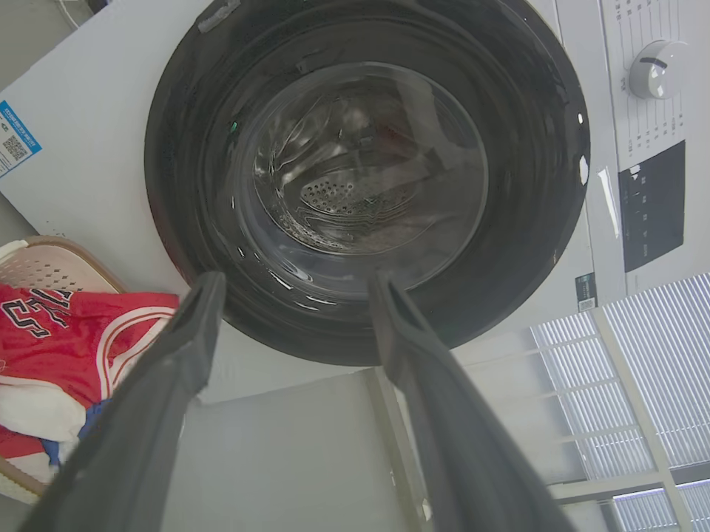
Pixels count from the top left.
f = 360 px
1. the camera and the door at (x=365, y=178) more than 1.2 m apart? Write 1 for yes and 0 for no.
0
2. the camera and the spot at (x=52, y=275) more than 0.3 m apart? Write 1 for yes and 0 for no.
1
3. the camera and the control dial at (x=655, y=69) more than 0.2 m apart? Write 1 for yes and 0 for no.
1
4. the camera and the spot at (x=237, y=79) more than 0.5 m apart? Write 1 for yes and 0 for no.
0
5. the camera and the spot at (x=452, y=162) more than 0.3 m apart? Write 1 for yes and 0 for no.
1
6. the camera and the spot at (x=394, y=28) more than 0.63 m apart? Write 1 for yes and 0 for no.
0
